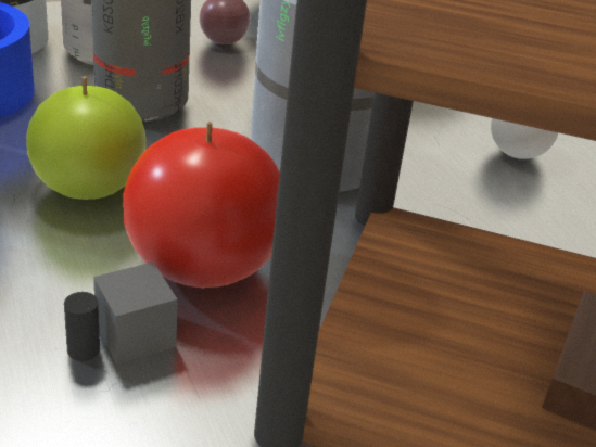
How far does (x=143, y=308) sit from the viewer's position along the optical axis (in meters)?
0.389

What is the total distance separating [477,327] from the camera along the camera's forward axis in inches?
16.93

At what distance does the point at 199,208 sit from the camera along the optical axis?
40.1 centimetres

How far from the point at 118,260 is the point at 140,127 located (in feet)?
0.257

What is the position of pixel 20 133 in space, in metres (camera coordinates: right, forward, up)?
(-0.175, 0.553, 0.056)

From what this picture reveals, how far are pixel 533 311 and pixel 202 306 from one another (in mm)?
163

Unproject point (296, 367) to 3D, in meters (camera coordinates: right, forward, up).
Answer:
(0.000, 0.341, -0.055)

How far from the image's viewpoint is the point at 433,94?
27.2 centimetres

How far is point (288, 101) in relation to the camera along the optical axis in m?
0.282

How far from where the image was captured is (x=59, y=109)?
1.536 feet

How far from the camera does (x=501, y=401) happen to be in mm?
392

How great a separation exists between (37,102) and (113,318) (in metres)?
0.252

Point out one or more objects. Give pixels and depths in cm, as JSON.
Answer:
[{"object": "ball", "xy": [225, 17], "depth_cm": 66.1}, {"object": "cap", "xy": [81, 326], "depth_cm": 38.7}, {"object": "jar", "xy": [142, 12], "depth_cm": 52.9}]

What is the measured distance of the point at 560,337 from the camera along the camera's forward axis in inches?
16.92
